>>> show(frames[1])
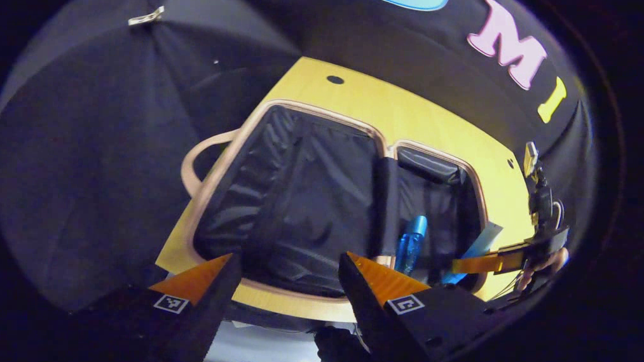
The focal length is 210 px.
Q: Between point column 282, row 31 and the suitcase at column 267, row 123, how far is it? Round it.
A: 44 centimetres.
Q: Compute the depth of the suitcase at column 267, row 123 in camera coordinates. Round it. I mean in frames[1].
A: 32 centimetres.
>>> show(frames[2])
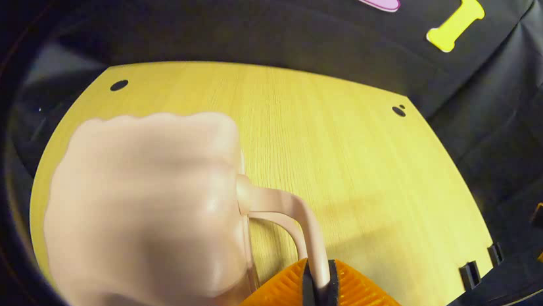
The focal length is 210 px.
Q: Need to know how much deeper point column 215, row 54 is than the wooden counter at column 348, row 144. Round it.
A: 7 centimetres.
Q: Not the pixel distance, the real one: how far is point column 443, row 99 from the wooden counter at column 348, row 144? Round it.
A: 63 centimetres.
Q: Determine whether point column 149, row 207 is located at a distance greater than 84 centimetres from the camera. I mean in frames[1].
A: No.
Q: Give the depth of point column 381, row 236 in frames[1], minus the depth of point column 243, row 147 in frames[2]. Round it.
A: -13 centimetres.
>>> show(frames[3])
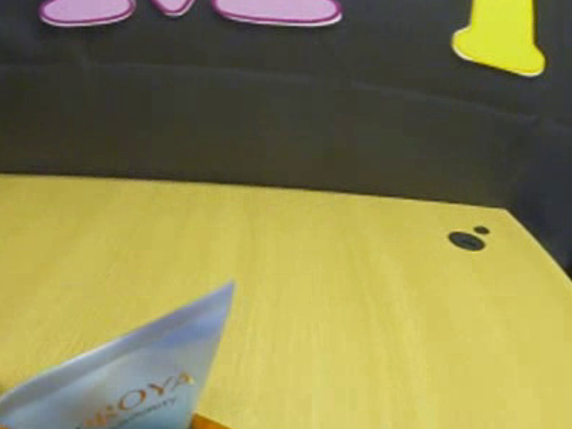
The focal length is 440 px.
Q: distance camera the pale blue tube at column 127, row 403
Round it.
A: 9 centimetres.
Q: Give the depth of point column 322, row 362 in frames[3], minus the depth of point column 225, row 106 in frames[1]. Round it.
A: -24 centimetres.
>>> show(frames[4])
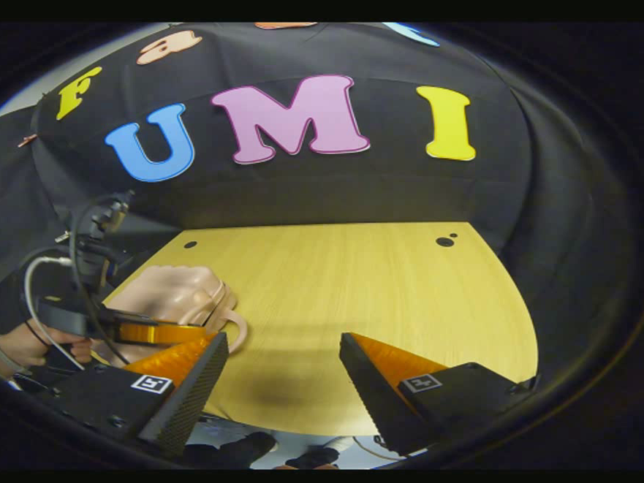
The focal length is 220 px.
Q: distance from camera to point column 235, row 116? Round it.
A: 47 centimetres.
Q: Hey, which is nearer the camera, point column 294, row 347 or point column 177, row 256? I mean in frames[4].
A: Point column 294, row 347.
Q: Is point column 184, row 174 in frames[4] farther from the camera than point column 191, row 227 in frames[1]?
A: Yes.
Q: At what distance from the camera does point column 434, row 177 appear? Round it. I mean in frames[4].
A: 59 centimetres.
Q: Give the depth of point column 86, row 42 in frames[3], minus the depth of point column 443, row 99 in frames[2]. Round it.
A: -16 centimetres.
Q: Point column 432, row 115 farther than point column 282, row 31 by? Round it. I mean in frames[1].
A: 10 centimetres.
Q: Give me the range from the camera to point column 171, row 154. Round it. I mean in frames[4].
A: 51 centimetres.
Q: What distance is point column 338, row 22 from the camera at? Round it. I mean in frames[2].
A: 41 centimetres.
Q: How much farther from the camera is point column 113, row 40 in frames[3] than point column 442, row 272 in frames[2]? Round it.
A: 25 centimetres.
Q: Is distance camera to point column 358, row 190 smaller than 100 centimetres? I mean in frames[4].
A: Yes.
